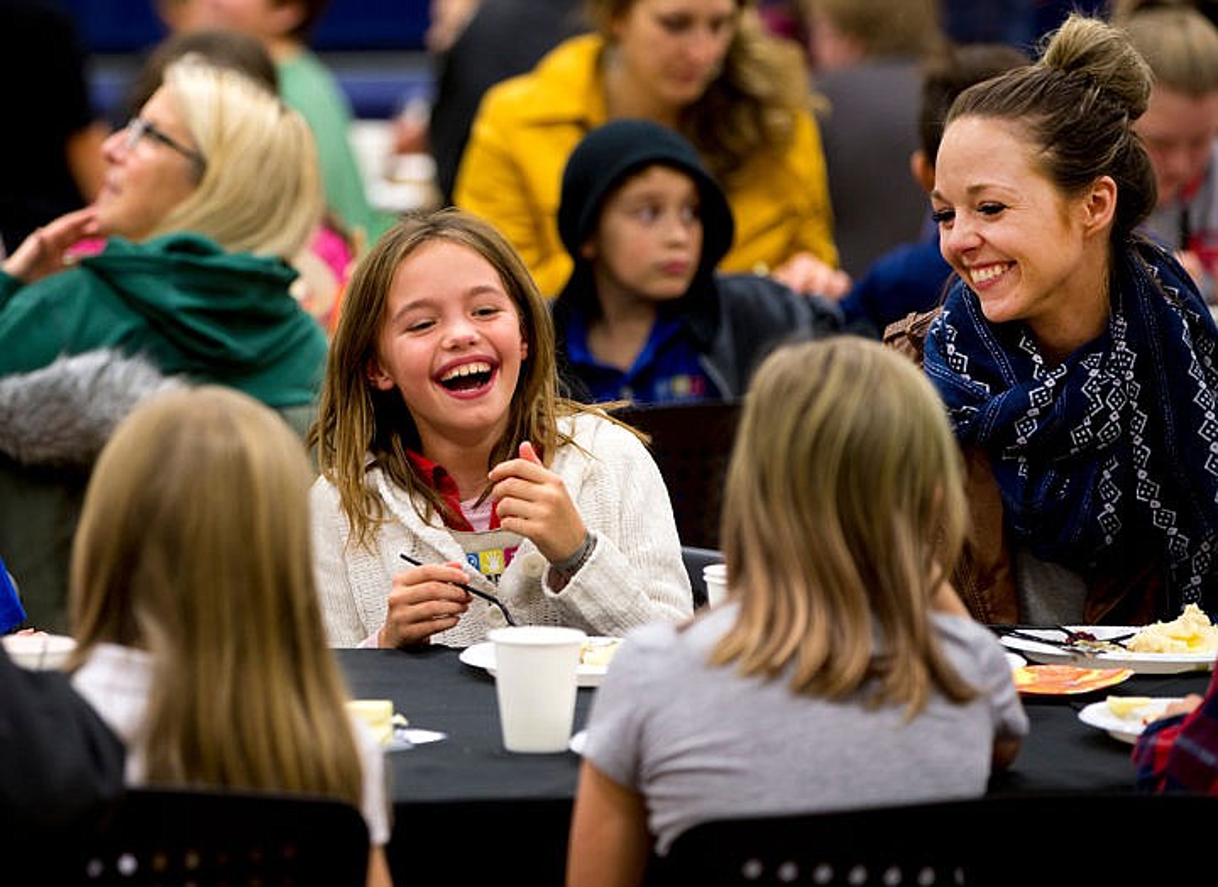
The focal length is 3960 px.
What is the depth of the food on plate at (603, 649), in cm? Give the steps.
Opposite edges: (581, 650), (616, 650)
Actual size ≈ 5.0 cm
Apparent size = 616 - 581 = 35 px
Depth = focal length × actual size / apparent size = 3960 × 5.0 / 35 = 565.7 cm
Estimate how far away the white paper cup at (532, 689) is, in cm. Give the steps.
Opposite edges: (538, 626), (538, 753)
Actual size ≈ 15.9 cm
Apparent size = 753 - 626 = 127 px
Depth = focal length × actual size / apparent size = 3960 × 15.9 / 127 = 495.8 cm
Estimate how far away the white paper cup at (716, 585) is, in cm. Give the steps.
Opposite edges: (711, 564), (715, 606)
Actual size ≈ 6.2 cm
Apparent size = √((715 - 711)² + (606 - 564)²) = 42 px
Depth = focal length × actual size / apparent size = 3960 × 6.2 / 42 = 584.6 cm
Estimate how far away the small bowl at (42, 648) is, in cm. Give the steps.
Opposite edges: (2, 642), (74, 644)
Actual size ≈ 9.0 cm
Apparent size = √((74 - 2)² + (644 - 642)²) = 72 px
Depth = focal length × actual size / apparent size = 3960 × 9.0 / 72 = 495.0 cm
